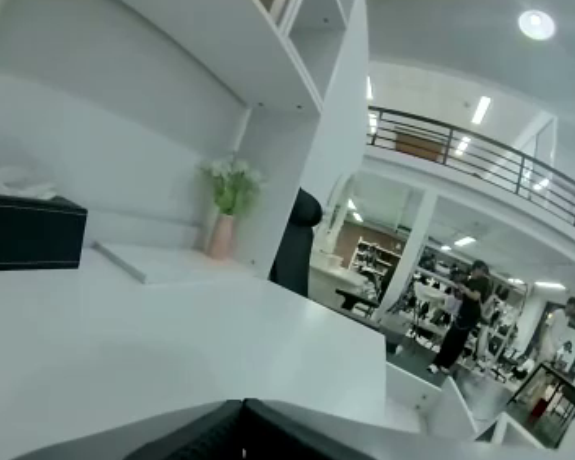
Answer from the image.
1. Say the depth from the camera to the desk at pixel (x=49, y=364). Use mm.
116 mm
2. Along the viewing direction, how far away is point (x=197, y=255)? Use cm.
65.5 cm
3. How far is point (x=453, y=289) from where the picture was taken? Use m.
3.880 m
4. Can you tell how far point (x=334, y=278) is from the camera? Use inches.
67.9 in
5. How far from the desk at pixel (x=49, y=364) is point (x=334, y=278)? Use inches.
67.2 in
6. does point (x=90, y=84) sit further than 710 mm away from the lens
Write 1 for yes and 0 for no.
0
